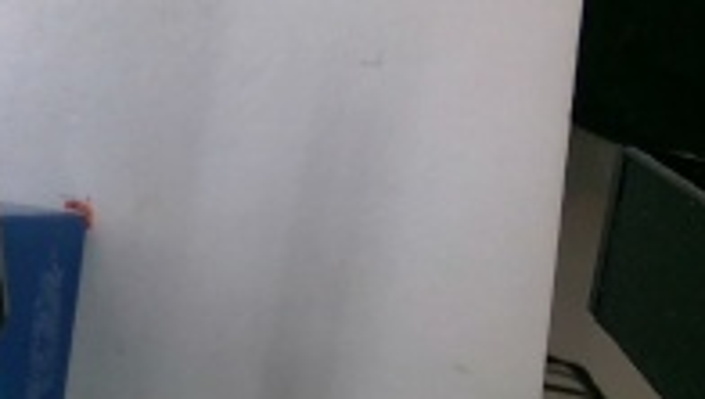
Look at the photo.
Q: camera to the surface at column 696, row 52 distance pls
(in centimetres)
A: 37.1cm
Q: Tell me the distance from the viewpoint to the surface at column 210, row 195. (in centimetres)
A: 24.4cm
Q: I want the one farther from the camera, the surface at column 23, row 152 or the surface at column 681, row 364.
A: the surface at column 23, row 152
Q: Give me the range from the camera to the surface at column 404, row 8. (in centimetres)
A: 24.9cm
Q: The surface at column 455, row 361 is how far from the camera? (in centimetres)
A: 24.8cm
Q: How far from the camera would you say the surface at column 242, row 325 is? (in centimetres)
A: 24.4cm
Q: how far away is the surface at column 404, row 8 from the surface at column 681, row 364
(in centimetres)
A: 17.2cm
